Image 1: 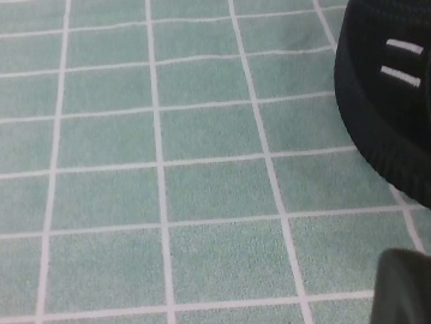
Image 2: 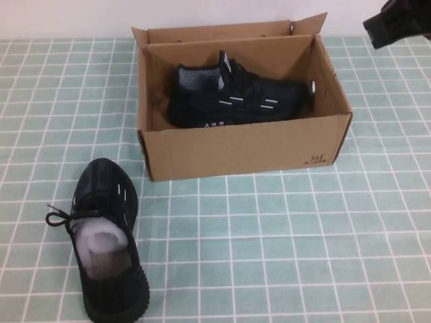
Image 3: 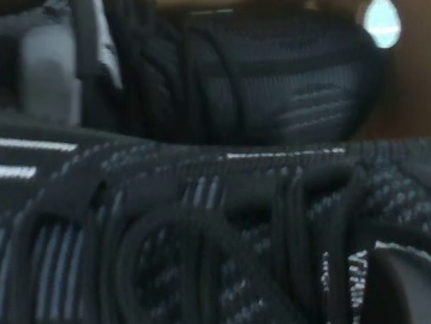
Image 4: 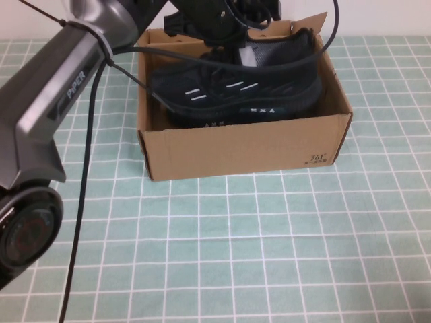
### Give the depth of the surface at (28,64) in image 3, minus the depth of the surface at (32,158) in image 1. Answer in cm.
-6.1 centimeters

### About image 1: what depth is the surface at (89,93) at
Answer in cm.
35.9 centimeters

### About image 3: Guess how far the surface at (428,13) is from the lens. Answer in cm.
30.6 centimeters

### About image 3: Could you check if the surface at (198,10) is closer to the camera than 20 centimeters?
No

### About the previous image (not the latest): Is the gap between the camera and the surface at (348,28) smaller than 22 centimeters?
No

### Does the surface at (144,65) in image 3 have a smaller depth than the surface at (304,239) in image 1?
Yes

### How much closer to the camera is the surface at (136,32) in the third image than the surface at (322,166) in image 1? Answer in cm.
7.1 centimeters

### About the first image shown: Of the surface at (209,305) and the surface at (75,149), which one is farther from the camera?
The surface at (75,149)

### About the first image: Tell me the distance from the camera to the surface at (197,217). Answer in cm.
29.6 centimeters

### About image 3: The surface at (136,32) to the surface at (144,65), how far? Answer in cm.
1.2 centimeters

